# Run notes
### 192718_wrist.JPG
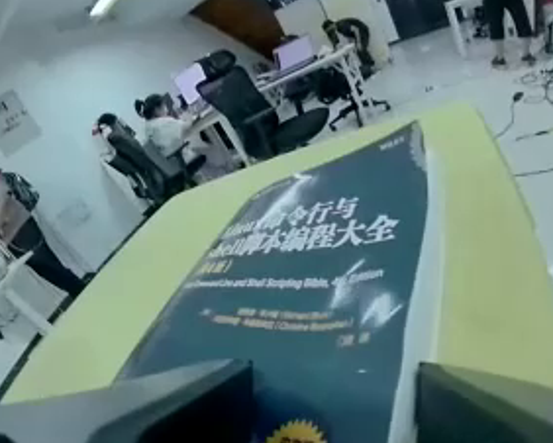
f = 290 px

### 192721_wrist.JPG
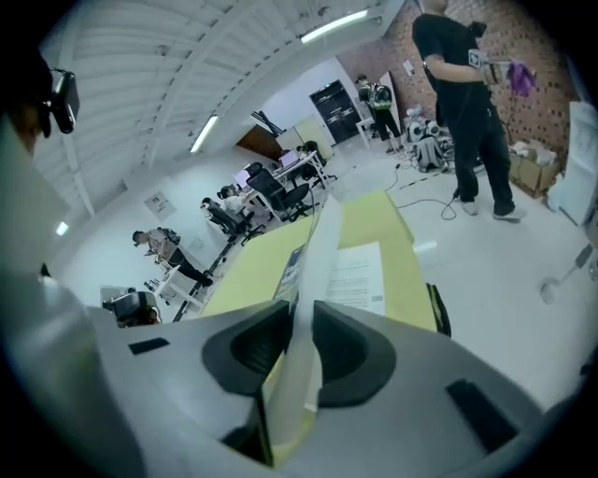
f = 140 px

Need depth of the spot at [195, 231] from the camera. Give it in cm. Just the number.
294
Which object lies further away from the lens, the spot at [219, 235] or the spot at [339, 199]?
spot at [219, 235]
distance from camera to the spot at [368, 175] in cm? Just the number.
221
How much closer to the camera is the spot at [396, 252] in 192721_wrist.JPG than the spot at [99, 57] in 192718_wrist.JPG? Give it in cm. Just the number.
337
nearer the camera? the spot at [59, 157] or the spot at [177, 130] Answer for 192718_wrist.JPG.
spot at [177, 130]
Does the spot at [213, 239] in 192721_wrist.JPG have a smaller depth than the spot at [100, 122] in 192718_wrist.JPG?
no
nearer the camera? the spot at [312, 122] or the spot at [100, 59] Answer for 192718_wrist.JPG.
spot at [312, 122]
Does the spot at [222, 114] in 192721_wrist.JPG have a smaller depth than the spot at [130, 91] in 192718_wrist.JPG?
yes
